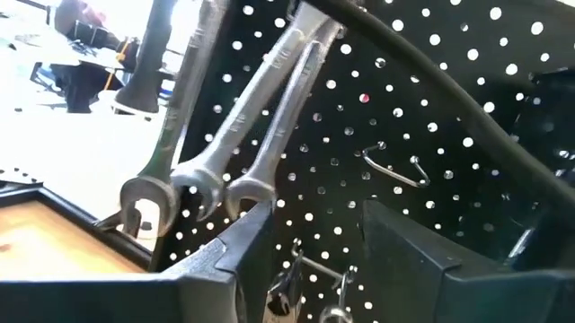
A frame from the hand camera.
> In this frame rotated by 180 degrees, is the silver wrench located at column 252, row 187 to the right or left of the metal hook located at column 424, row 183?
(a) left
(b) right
b
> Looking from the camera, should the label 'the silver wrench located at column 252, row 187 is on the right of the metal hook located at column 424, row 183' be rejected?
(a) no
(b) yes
b
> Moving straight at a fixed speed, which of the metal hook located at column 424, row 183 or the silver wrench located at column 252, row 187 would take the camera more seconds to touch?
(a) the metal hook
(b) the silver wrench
a
